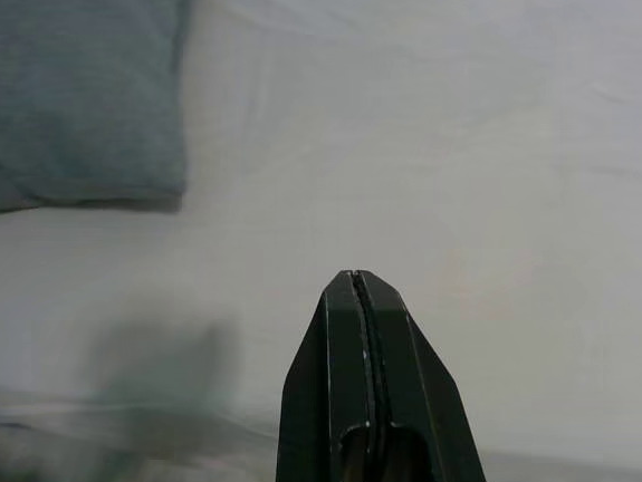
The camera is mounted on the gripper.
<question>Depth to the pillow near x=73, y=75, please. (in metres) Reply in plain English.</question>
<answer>The depth of the pillow near x=73, y=75 is 0.311 m.</answer>
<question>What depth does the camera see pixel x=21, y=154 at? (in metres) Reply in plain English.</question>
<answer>From where the picture was taken, pixel x=21, y=154 is about 0.320 m away.</answer>
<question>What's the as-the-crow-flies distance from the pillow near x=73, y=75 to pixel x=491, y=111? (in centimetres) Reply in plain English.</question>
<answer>The straight-line distance between the pillow near x=73, y=75 and pixel x=491, y=111 is 32.4 cm.</answer>
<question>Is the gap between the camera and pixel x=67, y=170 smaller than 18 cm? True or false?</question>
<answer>false</answer>
